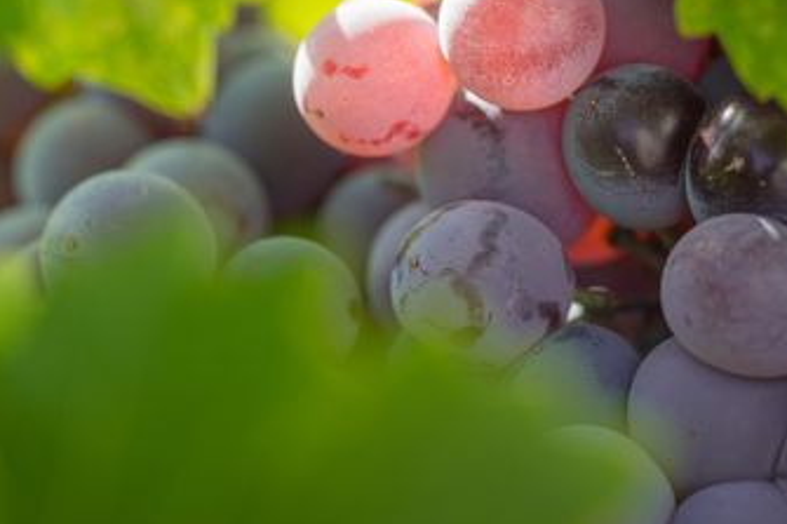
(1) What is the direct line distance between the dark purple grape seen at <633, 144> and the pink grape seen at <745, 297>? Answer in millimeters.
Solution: 17 millimeters.
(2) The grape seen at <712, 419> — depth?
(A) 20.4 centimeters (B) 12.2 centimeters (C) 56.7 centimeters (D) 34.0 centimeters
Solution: (A)
